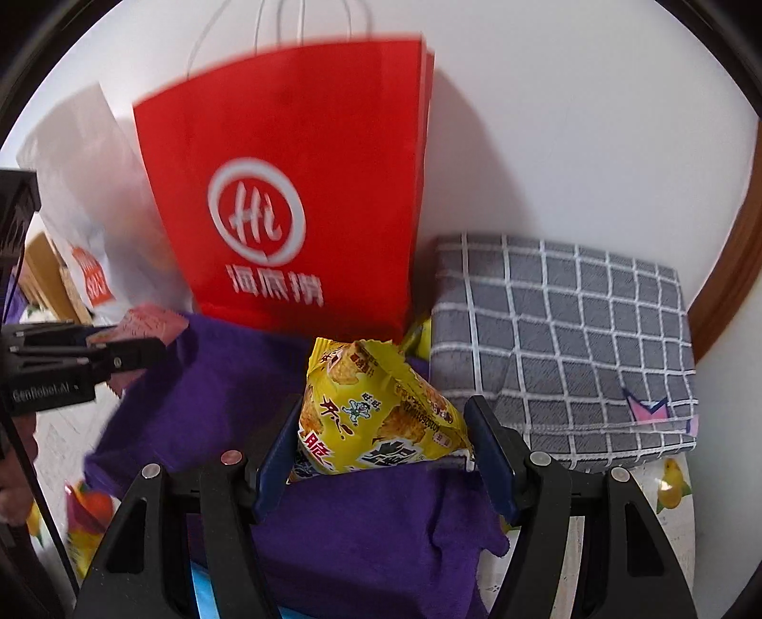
The pink packet at column 144, row 321 sits toward which compass direction, east or west, if this photo was taken with the camera level and looking south?
east
Of two statements, 'the pink packet at column 144, row 321 is left of the centre' and 'the pink packet at column 144, row 321 is right of the centre', which is true, the second or the first?
the first
